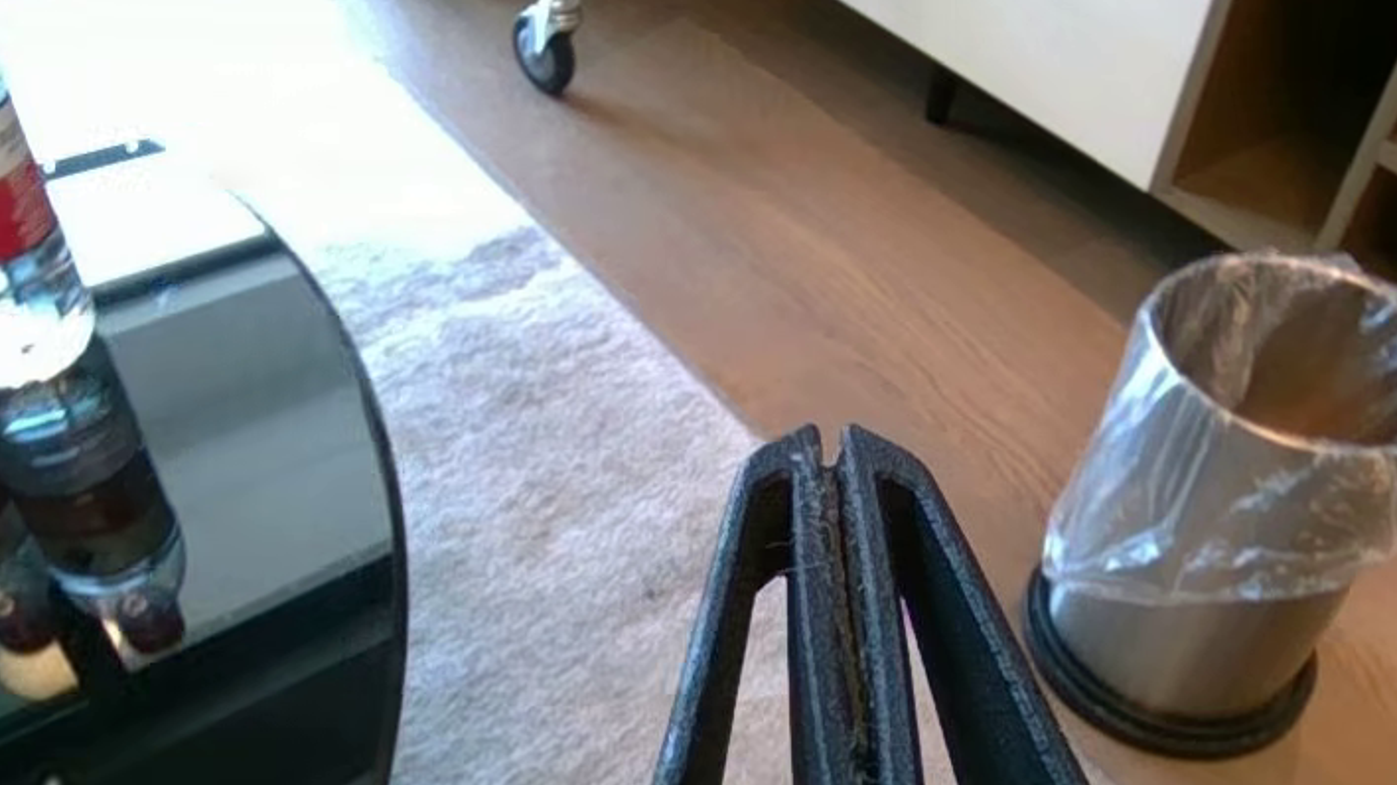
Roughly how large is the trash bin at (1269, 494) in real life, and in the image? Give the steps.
True size ≈ 35.7 cm
Endpoints: (1159, 750), (1364, 275)
Size in the image = √((1364 − 1159)² + (750 − 275)²) = 517 px
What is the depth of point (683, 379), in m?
1.211
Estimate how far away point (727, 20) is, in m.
1.712
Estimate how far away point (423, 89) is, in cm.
154.0
